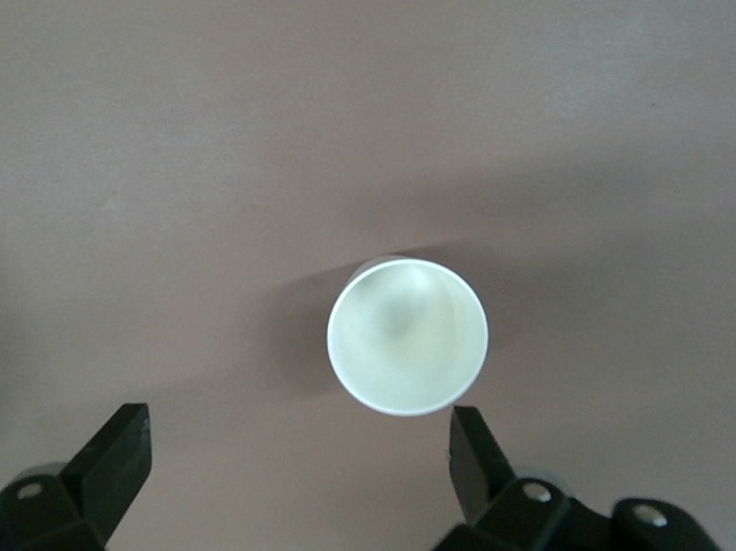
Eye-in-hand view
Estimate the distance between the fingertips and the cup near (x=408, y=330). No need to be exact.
around 17 cm

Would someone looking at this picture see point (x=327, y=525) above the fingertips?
no

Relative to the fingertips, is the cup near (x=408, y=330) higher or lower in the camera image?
higher

